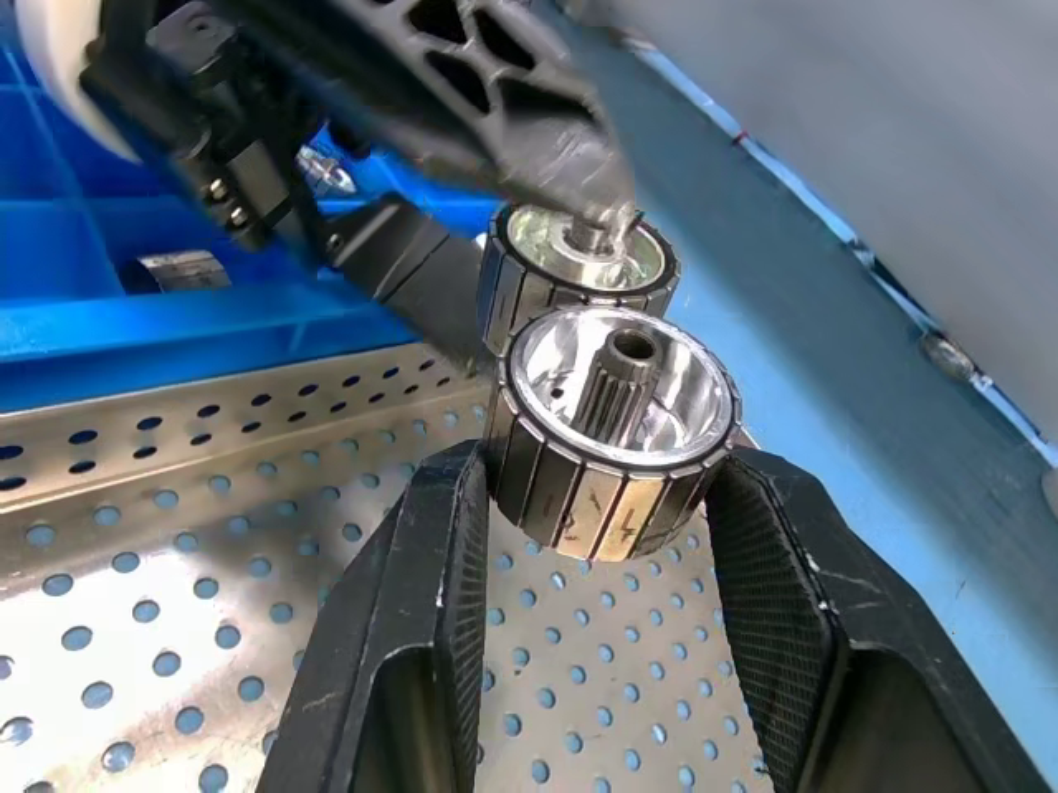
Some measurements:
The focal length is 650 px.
To grasp the roller, what opening width is needed in cm? Roughly is fine. Answer in JSON.
Answer:
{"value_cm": 3}
Compute the depth of the roller in camera coordinates. I need it in cm. Roughly is fine. Answer in JSON.
Answer:
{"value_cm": 9}
